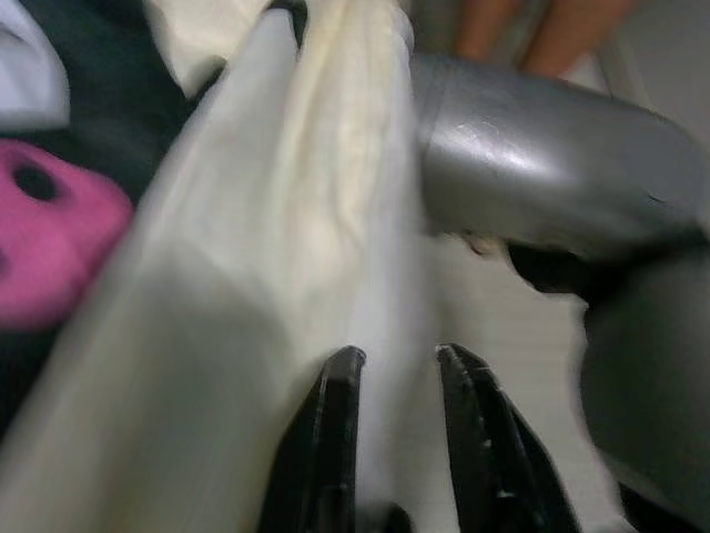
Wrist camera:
Operator: How far is pixel x=474, y=426 from me, looking through this camera?
a) 8 centimetres
b) 14 centimetres
c) 22 centimetres
Robot: a) 8 centimetres
Operator: Less than 7 centimetres from the camera: is that where pixel x=345, y=303 is?
a) No
b) Yes
Robot: a) No
Operator: For pixel x=514, y=152 and pixel x=300, y=218, which is farther from the camera?
a) pixel x=514, y=152
b) pixel x=300, y=218
Robot: a) pixel x=514, y=152
Operator: Depth check: which is nearer the camera, pixel x=217, y=148 or pixel x=466, y=154?
a) pixel x=217, y=148
b) pixel x=466, y=154
Robot: a) pixel x=217, y=148
Operator: What is the distance between the camera and pixel x=335, y=131?
a) 14 centimetres
b) 21 centimetres
Robot: a) 14 centimetres
